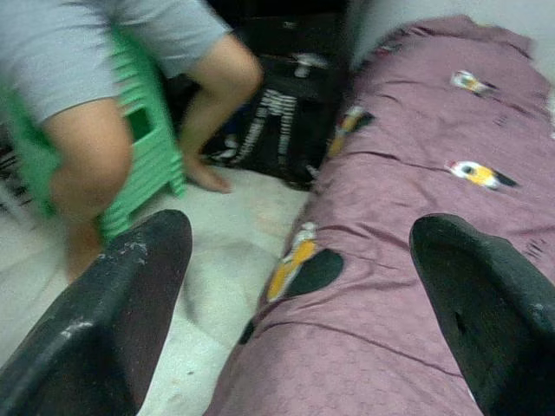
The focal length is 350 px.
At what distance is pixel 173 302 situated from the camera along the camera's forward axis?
0.299ft

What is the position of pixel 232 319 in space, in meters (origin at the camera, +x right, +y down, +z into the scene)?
(-0.122, 0.285, 0.902)

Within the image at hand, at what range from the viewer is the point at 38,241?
0.997 meters

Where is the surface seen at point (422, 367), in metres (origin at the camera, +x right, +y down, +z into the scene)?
(0.163, 0.184, 0.405)

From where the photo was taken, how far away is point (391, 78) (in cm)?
102.4

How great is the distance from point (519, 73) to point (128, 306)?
1.351m

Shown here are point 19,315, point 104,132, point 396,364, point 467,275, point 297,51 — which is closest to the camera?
point 467,275

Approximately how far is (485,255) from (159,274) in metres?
0.068

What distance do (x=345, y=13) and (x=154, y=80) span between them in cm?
56.9

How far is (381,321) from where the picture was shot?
0.450 m

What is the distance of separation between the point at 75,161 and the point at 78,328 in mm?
641

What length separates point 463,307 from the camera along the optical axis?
7.6 cm

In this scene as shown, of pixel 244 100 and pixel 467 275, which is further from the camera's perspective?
pixel 244 100

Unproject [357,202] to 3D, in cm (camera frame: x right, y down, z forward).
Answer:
(13.6, -1.0, 62.6)

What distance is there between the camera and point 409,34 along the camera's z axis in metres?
1.216

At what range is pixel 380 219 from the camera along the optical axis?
0.588m

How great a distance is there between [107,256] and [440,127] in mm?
922

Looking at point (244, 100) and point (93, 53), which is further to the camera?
point (244, 100)

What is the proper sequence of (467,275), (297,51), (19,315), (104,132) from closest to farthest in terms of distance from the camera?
(467,275) < (104,132) < (19,315) < (297,51)

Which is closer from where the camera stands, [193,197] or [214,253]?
[214,253]

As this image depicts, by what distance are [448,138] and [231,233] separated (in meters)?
0.661

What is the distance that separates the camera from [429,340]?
1.423ft

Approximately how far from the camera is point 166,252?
0.269ft
